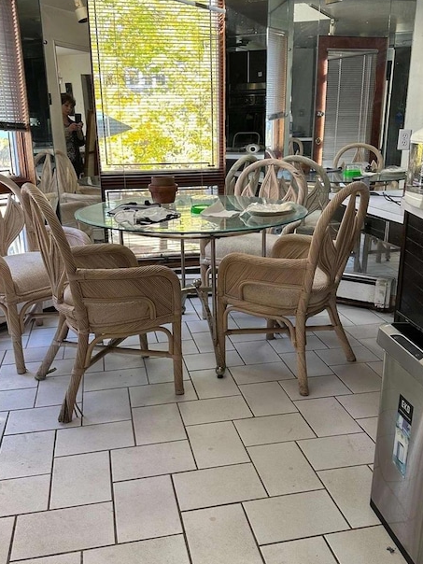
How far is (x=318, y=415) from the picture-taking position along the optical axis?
233 centimetres

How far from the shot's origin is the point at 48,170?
359cm

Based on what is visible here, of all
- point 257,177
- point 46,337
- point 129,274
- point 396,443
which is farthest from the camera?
point 257,177

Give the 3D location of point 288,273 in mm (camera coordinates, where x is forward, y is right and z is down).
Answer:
(2431, 353, -40)

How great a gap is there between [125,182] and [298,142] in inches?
53.3

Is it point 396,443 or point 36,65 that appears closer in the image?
point 396,443

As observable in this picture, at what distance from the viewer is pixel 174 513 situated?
1.76 m

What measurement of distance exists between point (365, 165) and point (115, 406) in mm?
2731

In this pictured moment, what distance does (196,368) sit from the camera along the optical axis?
110 inches

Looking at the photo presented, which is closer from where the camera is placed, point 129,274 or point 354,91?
point 129,274

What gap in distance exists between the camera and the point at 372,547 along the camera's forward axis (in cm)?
159

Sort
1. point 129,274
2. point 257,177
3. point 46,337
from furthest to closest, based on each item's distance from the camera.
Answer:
point 257,177 > point 46,337 > point 129,274

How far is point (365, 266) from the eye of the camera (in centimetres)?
372

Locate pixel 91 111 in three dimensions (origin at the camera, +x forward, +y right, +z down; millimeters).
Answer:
(3728, -832, -1177)

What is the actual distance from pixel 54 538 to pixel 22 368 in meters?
1.25

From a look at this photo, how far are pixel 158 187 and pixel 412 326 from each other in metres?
1.71

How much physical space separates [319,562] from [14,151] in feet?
10.2

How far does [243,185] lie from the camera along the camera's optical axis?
368 cm

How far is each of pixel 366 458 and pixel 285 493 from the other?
1.29 ft

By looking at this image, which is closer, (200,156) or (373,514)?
(373,514)

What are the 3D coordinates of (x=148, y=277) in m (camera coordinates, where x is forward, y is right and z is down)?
(2.26, -0.26, -0.02)

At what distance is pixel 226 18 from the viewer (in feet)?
12.4

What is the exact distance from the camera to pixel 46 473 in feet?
6.51
